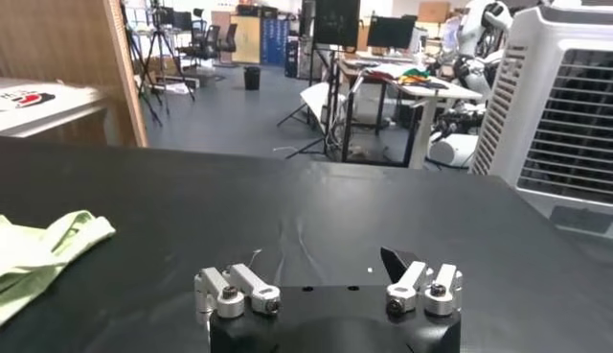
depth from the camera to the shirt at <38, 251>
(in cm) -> 32.6
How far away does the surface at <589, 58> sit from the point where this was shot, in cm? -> 88.3
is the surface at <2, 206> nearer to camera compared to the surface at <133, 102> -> Yes
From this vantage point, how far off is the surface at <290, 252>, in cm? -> 40.3
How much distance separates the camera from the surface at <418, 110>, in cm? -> 229.6
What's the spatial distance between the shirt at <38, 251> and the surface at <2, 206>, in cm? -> 20.6
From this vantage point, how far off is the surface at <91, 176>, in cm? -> 54.7
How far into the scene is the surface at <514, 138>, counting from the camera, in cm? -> 103.3
